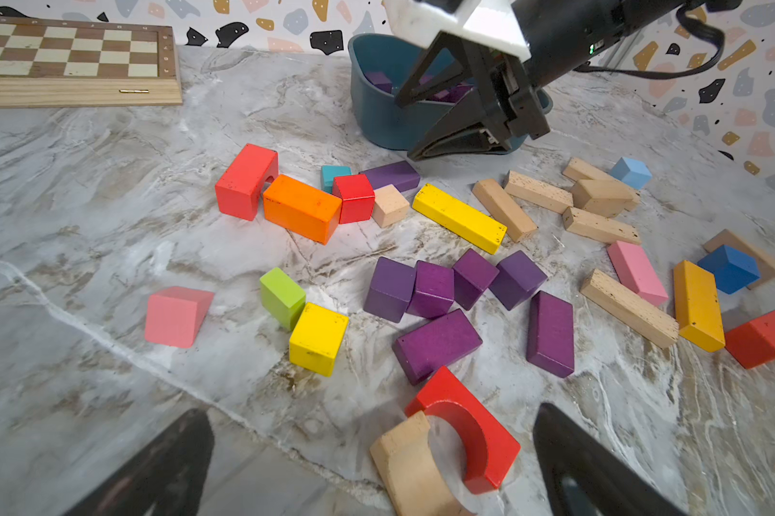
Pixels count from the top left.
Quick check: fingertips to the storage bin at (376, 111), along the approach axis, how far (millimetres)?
305 millimetres.

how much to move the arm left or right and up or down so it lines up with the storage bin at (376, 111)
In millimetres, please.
3 millimetres right and 47 millimetres up.

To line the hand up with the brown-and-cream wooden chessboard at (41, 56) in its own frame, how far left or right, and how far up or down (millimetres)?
321 millimetres left and 96 millimetres up.

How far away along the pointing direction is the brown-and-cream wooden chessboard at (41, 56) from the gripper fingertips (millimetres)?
293 millimetres.

